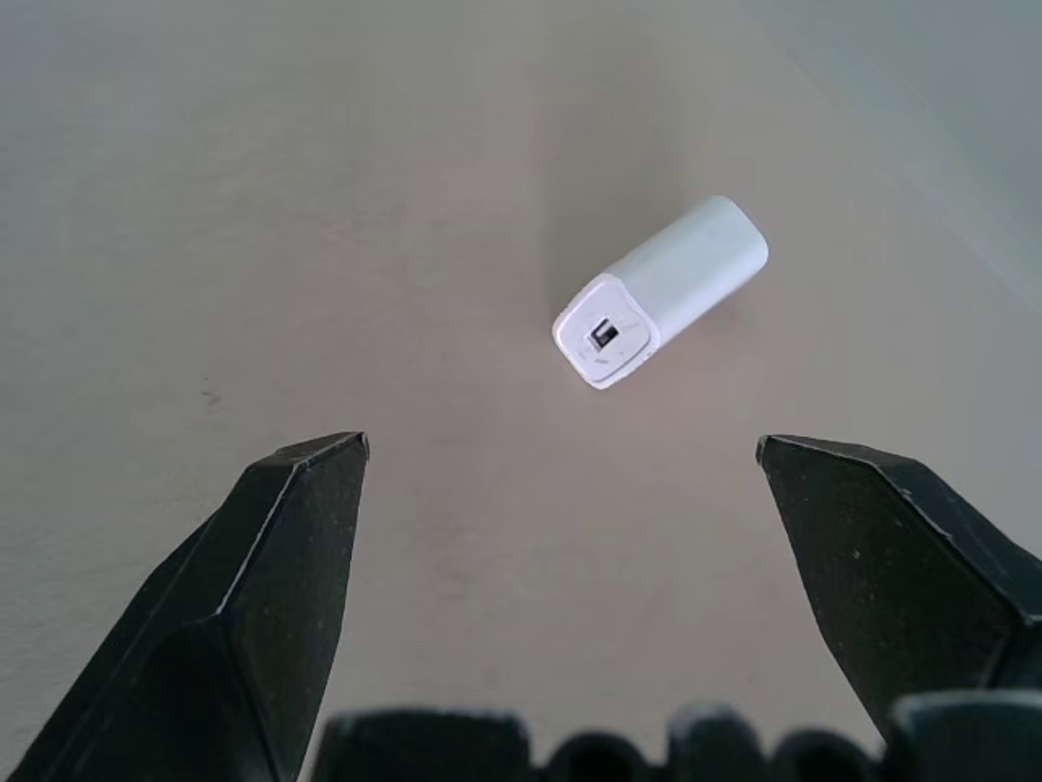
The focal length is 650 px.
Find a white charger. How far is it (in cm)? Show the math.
Position in the image: (696, 261)
Endpoints: (570, 359), (748, 219)
Size in the image = √((748 − 570)² + (359 − 219)²) = 226 px
Actual size ≈ 5.7 cm
Depth = focal length × actual size / size in the image = 650 × 5.7 / 226 = 16.4 cm
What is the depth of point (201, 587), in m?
0.060
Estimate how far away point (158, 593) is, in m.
0.060
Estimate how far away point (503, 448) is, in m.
0.164
